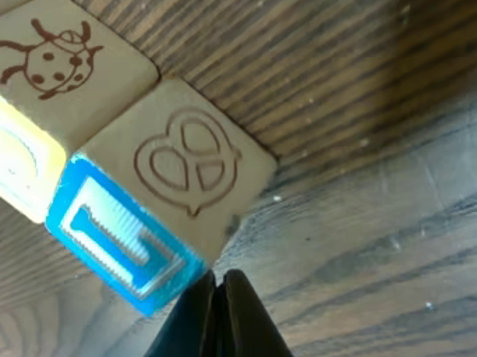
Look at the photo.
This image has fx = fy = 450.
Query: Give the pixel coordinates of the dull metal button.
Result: not in the image
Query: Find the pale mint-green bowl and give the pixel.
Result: not visible
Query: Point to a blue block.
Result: <116, 244>
